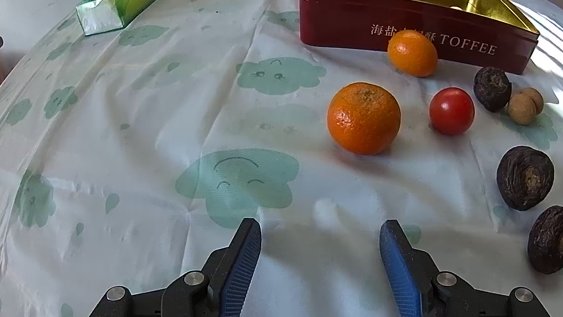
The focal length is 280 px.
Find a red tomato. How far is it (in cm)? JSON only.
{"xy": [451, 110], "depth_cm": 15.3}
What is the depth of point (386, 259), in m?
0.11
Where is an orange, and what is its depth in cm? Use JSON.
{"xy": [363, 112], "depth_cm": 13.8}
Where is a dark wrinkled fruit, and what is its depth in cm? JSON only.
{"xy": [526, 171], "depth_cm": 12.8}
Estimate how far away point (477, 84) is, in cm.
18.4
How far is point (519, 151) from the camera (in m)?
0.13
